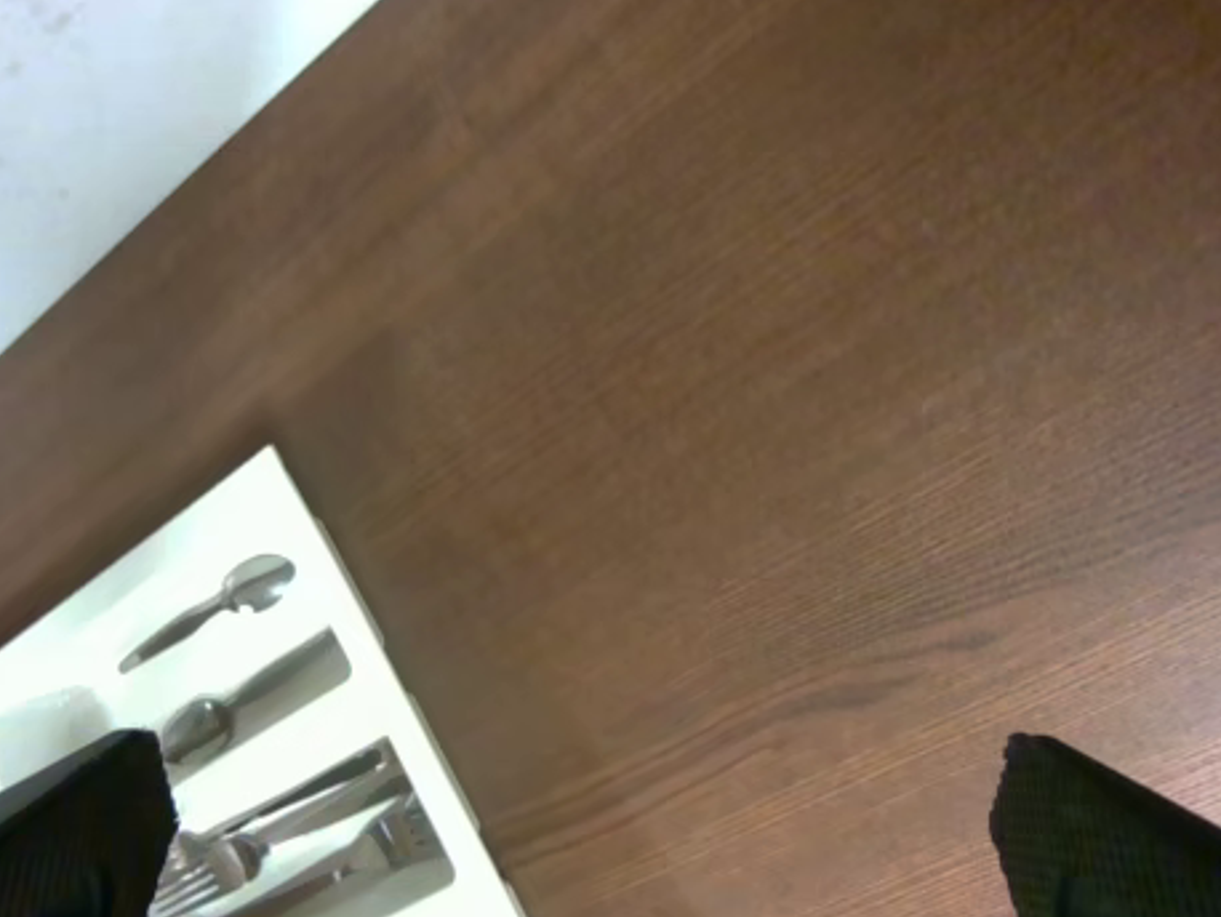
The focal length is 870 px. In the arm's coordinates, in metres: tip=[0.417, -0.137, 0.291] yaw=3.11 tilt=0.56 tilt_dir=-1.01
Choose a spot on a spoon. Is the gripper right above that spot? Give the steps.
Spoon: at (251, 590)
Going straight down, the gripper lands at: (800, 557)
Gap right in the picture ≈ -0.286 m
Gap up in the picture ≈ -0.028 m
Picture right, in the arm's axes = (cos(yaw), sin(yaw)) = (cos(3.11), sin(3.11)) = (-1.000, 0.032)
Picture up, in the arm's axes = (-sin(yaw), cos(yaw)) = (-0.032, -1.000)
Move = gap right × picture right + gap up × picture up = -0.286 × (-1.000, 0.032) + (-0.028) × (-0.032, -1.000) = (0.287, 0.019) m
Target = tip + move = (0.417, -0.137) + (0.287, 0.019) = (0.704, -0.118) m
Length of the move = √(0.287² + 0.019²) = 0.288 m
Lined up (within 0.02 m)? 0.288 ≥ 0.02, so no
